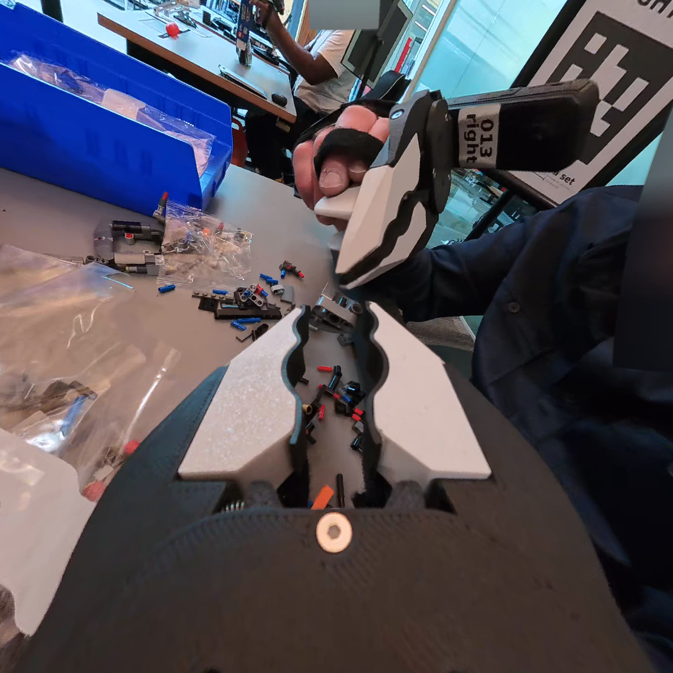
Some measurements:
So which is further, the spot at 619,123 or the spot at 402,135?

spot at 619,123

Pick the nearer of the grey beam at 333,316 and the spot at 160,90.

grey beam at 333,316

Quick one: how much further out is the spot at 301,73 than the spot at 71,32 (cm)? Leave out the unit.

102.7

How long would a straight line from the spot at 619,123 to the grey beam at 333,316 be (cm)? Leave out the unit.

67.6

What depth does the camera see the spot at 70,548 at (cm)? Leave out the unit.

10.9

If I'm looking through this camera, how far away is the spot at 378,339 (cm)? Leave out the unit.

10.6

